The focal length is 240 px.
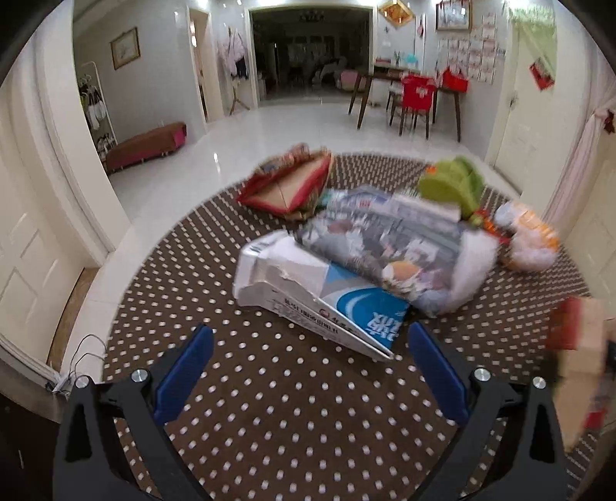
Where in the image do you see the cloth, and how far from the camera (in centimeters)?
[293,405], 12.1 centimeters

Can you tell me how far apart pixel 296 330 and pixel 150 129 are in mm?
3544

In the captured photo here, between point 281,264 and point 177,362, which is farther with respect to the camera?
point 281,264

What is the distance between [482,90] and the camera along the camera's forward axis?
1.710 m

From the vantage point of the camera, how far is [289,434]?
0.109 metres

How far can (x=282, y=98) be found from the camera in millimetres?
3751

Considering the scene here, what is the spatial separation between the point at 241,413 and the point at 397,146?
260.5 cm

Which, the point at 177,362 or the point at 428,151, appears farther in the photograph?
the point at 428,151

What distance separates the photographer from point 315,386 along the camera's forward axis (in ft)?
0.421

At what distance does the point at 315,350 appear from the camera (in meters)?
0.145

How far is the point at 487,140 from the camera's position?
1.940 metres

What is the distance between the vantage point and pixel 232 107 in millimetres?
3463

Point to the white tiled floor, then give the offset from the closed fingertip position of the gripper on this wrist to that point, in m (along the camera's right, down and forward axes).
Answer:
(293, 131), offset (-0.214, -1.515, 2.376)

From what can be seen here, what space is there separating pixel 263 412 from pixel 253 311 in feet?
0.239

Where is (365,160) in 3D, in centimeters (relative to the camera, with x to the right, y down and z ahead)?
(8.0, -14.6, 32.8)

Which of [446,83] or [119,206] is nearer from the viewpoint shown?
[119,206]

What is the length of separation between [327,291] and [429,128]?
146.16 inches

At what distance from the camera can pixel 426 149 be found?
2179 millimetres

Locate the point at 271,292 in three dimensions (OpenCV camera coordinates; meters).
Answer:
(-0.026, 0.022, 0.151)
